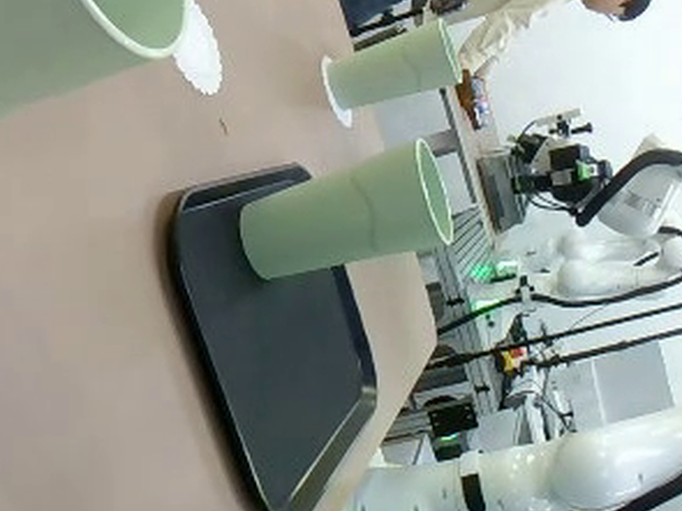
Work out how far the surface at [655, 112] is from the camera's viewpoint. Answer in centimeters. 354.0 centimeters.
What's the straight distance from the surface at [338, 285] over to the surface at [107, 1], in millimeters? 585 millimeters.
